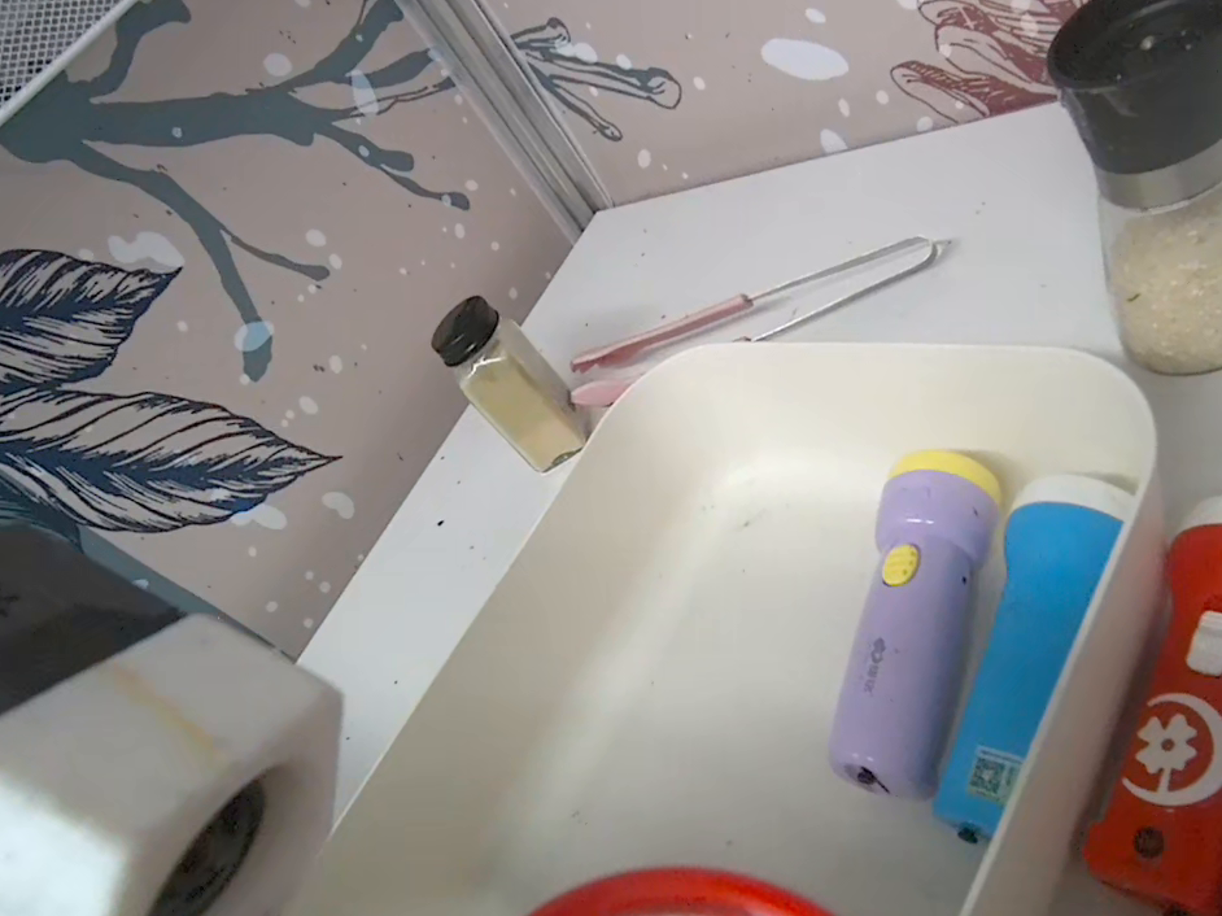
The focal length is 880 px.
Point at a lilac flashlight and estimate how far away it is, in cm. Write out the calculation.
Position in the image: (913, 620)
Endpoints: (876, 789), (951, 453)
Span in the image = √((951 − 876)² + (789 − 453)²) = 344 px
Real span ≈ 12.0 cm
Depth = focal length × real span ÷ span in the image = 880 × 12.0 ÷ 344 = 30.7 cm
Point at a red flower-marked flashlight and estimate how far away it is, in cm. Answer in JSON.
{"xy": [1201, 697], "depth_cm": 25.2}
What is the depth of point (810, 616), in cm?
38.9
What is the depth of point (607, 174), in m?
0.79
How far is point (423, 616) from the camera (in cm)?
56.1
